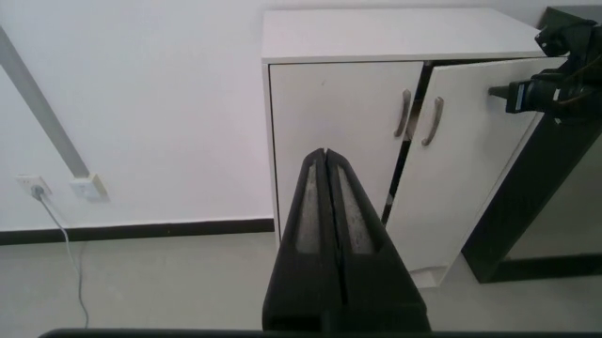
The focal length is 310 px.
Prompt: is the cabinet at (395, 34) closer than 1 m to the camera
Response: yes

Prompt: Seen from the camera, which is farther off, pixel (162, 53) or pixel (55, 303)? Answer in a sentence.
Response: Looking at pixel (162, 53) and pixel (55, 303), the one further back is pixel (55, 303).

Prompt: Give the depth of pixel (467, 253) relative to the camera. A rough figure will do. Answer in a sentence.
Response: The z-distance from the camera to pixel (467, 253) is 1.07 m.

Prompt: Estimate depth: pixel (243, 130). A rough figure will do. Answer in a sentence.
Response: The distance from the camera to pixel (243, 130) is 0.88 m.

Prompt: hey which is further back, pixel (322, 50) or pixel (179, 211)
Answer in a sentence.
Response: When pixel (322, 50) and pixel (179, 211) are compared by camera distance, the farther is pixel (179, 211).

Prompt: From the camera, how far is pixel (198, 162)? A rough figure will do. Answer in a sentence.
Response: The distance between the lens and pixel (198, 162) is 0.95 m.

